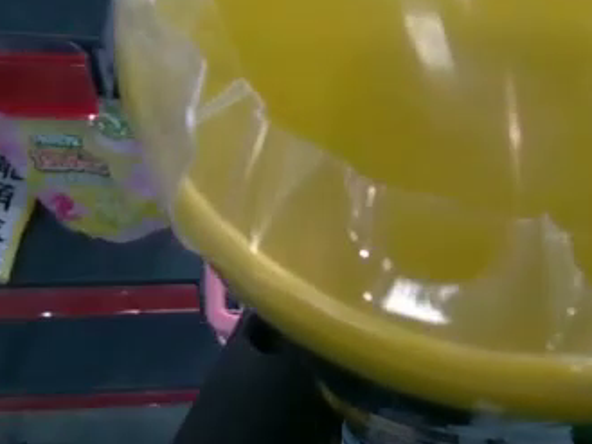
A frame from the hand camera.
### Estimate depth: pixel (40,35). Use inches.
~13.6 inches

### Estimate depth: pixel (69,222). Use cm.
~72.3 centimetres

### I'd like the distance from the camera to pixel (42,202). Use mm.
~703 millimetres

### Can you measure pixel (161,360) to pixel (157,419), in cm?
~16.1 centimetres

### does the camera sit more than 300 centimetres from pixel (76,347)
no

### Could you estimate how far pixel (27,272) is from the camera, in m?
~0.734 metres

